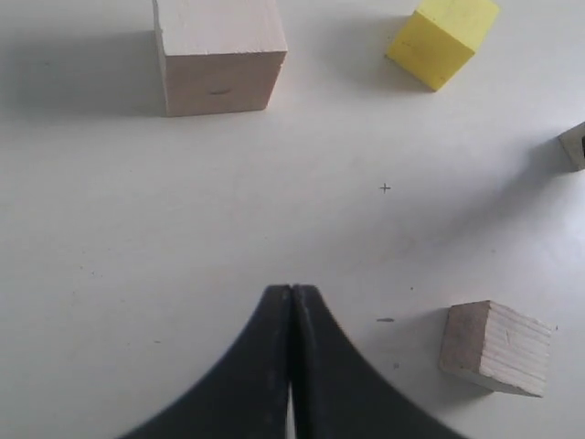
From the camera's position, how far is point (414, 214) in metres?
0.37

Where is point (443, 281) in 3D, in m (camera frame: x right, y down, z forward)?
(0.122, 0.065, 0.360)

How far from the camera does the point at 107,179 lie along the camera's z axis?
323mm

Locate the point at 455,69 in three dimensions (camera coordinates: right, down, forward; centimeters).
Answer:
(14.0, -11.0, 38.5)

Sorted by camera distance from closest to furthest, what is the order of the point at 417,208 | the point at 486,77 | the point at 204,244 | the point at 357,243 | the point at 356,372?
the point at 356,372 < the point at 204,244 < the point at 357,243 < the point at 417,208 < the point at 486,77

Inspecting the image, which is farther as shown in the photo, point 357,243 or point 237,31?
point 357,243

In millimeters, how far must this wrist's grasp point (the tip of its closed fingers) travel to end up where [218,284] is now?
207

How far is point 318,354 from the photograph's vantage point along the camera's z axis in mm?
82

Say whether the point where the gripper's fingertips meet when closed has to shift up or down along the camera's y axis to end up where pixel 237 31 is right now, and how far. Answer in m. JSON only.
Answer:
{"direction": "up", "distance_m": 0.142}

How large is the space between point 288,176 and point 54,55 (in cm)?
19.9

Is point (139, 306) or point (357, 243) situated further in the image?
point (357, 243)

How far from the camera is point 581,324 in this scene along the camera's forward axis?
0.38m

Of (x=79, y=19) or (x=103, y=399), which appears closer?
(x=103, y=399)

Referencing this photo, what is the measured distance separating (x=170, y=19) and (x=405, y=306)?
0.860ft

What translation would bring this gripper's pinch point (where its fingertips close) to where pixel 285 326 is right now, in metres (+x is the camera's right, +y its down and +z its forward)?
(-0.003, -0.006, -0.026)

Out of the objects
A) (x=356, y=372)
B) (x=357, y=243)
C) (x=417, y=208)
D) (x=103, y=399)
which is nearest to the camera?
(x=356, y=372)

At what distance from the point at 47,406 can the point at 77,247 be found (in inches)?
3.84

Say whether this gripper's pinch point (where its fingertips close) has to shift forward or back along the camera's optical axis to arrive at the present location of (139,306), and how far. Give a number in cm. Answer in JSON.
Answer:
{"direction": "forward", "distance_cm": 18.2}

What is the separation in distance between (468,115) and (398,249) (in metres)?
0.15

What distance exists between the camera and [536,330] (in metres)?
0.31

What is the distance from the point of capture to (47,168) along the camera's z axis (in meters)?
0.32

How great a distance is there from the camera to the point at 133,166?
331 mm

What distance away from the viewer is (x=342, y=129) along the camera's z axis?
383 millimetres

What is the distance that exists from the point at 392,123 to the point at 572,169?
0.598ft

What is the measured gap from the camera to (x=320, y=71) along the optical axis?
396 millimetres

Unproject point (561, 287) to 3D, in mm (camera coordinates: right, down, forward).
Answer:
(228, 75, 384)

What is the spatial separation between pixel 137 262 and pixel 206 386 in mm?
256
